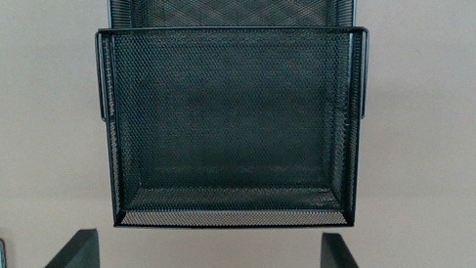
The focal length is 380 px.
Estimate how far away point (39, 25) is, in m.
0.499
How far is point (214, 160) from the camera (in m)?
0.529
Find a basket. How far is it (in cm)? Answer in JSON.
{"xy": [232, 52], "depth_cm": 50.2}
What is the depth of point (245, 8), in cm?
49.3
